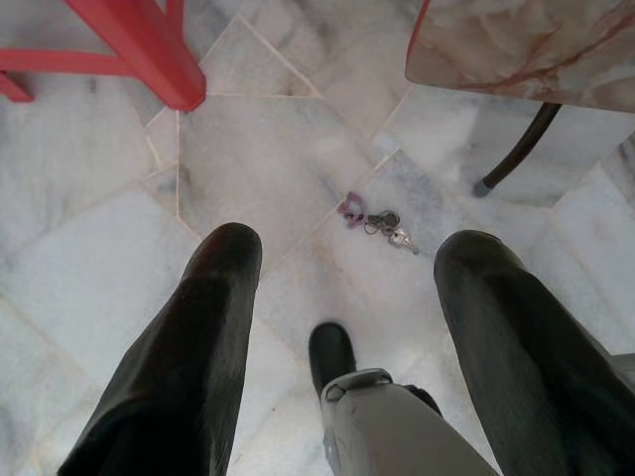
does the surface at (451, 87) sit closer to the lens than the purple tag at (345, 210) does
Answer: Yes.
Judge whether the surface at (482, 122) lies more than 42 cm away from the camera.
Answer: Yes.
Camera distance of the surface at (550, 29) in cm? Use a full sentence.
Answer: Seen from the camera, the surface at (550, 29) lies at a depth of 31.8 cm.
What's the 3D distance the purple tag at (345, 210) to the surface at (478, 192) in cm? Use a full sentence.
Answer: The vector from the purple tag at (345, 210) to the surface at (478, 192) has a length of 22.5 cm.
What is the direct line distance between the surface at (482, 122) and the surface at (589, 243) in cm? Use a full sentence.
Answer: The segment joining the surface at (482, 122) and the surface at (589, 243) has a length of 27.1 cm.
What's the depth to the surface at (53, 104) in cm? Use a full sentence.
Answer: The surface at (53, 104) sits 68.7 cm from the camera.
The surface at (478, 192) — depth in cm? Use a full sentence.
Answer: The surface at (478, 192) appears at a camera distance of 67.1 cm.
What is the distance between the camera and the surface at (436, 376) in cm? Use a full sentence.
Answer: The surface at (436, 376) appears at a camera distance of 65.3 cm.
